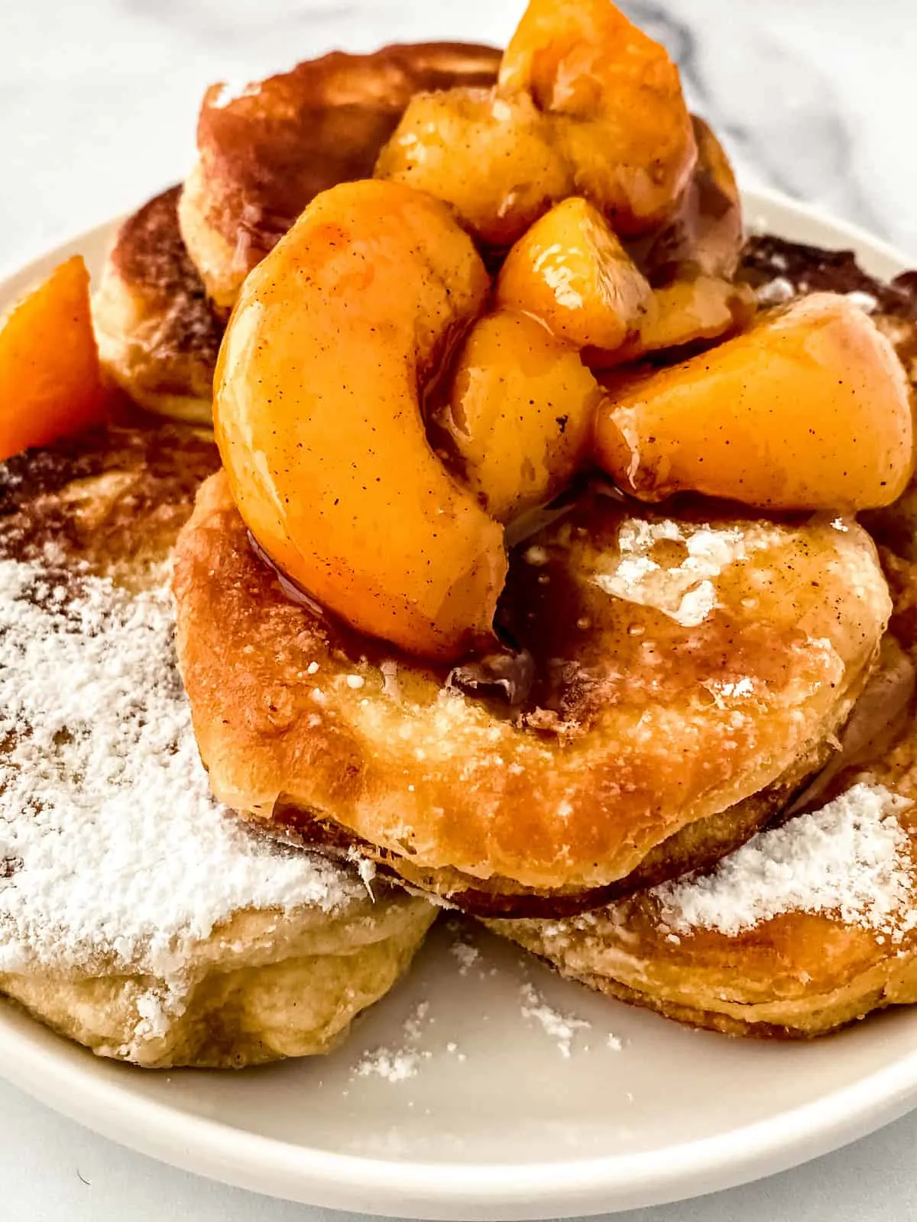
> What's the camera's distance to the spot at 672,326 (centimetres)?
25.7
> What's the camera's distance to the peach slice near 361,415 (centimetres)?
22.6
> What's the camera's distance to the fried dough round near 586,725 (centimetres)?
22.7
